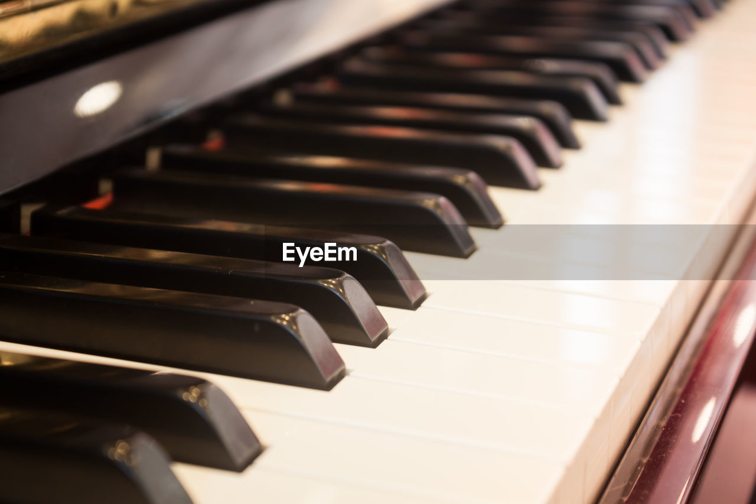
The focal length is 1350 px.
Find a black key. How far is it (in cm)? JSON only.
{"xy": [240, 244], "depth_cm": 26.2}
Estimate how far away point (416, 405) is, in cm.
22.3
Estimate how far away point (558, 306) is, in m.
0.255
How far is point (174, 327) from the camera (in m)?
0.231
